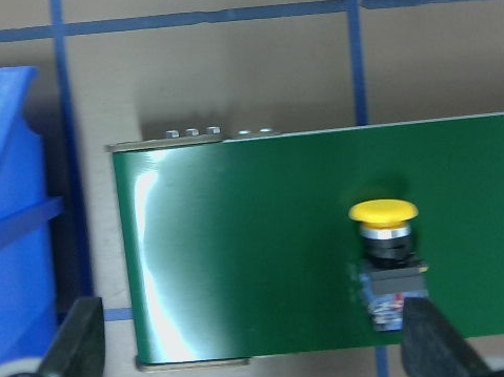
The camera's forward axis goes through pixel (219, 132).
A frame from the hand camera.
Q1. Where in 3D space is the yellow-capped button, relative to the camera? Use the camera axes x right, y down, z forward and give the answer in centimetres.
A1. (10.7, 5.3, 31.7)

